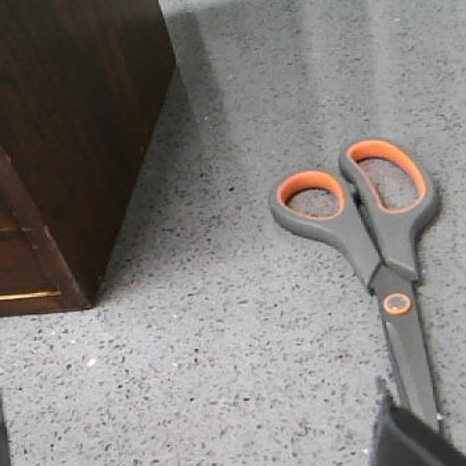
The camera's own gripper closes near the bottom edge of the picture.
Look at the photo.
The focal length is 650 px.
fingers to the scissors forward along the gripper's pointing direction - 19.2 cm
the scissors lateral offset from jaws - Right: 8.8 cm
